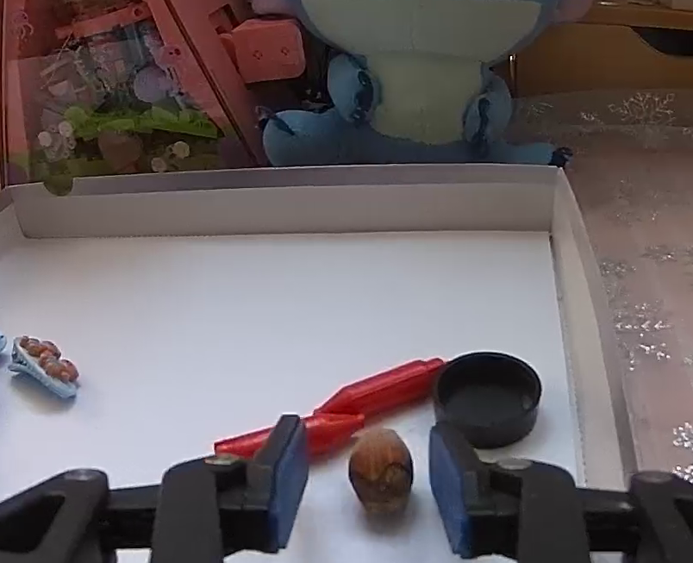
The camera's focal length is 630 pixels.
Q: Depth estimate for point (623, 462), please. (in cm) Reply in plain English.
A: Point (623, 462) lies at roughly 13.8 cm from the camera.
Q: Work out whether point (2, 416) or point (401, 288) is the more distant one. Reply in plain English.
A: Checking point (2, 416) against point (401, 288), the farther from the camera turns out to be point (401, 288).
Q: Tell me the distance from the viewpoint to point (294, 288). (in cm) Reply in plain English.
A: The camera sees point (294, 288) at a depth of 26.8 cm.
